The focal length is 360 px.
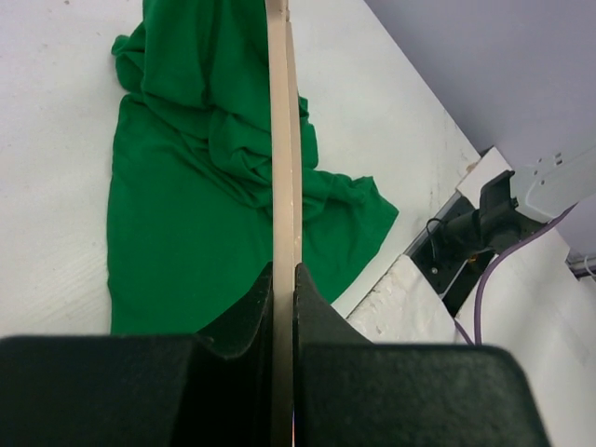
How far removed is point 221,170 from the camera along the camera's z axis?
41.9 cm

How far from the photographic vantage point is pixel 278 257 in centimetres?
11.7

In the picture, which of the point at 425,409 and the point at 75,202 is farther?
the point at 75,202

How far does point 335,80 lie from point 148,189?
36.7 centimetres

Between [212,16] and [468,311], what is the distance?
20.52 inches

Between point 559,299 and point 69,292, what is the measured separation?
0.790 m

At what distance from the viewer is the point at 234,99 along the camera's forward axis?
373 millimetres

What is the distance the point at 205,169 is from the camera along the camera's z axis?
418mm

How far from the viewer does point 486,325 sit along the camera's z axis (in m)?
0.562

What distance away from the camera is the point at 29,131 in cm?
34.8

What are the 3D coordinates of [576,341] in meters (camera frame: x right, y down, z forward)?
(0.506, 0.213, 0.665)

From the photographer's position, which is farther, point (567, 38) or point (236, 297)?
point (567, 38)

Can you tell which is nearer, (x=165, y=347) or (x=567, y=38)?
(x=165, y=347)

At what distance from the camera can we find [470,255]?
1.803 feet

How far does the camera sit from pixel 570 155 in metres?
0.387

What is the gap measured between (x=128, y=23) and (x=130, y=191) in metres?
0.229

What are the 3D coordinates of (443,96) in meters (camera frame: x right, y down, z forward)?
(0.298, -0.277, 0.769)

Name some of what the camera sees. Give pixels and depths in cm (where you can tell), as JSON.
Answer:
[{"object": "t-shirt", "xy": [186, 205], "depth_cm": 39.7}, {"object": "hanger", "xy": [282, 140]}]
